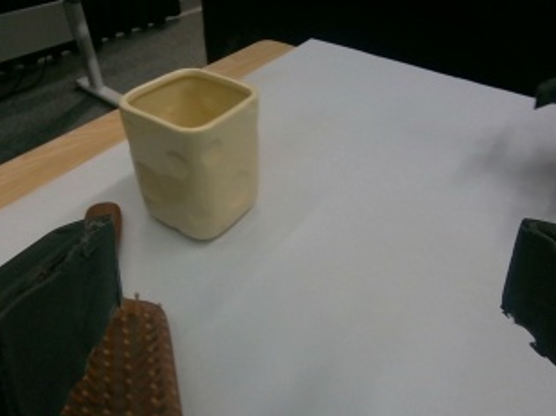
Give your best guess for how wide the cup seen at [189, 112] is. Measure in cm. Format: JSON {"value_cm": 9.6}
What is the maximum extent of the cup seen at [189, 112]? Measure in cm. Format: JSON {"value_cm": 13.6}
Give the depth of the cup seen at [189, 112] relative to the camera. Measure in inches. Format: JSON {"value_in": 13.2}
